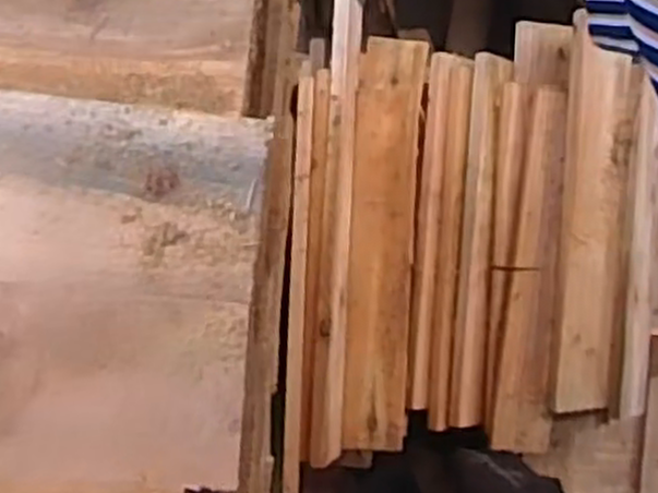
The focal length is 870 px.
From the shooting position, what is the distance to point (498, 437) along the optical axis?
1.191m

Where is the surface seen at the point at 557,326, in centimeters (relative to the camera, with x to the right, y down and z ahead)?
(30.8, 10.8, 117.4)

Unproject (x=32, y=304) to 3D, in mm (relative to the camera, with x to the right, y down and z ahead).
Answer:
(-127, 25, 372)

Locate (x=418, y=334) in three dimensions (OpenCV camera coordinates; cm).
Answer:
(12.2, 12.0, 118.5)

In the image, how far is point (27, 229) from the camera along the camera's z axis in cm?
36.9

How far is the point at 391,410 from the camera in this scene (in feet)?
3.784

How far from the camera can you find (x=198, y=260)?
0.371 m

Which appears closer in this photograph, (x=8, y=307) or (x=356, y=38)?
(x=8, y=307)

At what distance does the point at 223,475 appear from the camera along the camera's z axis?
37.6 centimetres

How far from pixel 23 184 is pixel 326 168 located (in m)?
0.743

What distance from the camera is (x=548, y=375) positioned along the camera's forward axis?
1.180 meters

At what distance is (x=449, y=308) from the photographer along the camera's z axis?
1184 millimetres

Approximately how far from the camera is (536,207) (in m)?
1.179

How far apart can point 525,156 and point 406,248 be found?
20.9cm

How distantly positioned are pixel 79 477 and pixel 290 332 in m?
0.709

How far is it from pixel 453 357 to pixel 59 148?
0.892 metres

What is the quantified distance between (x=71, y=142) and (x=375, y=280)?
810 millimetres

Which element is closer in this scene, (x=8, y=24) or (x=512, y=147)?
(x=8, y=24)

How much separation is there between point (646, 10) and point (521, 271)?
92.2 cm

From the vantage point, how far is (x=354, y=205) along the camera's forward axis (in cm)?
116.0

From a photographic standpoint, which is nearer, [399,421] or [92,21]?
[92,21]
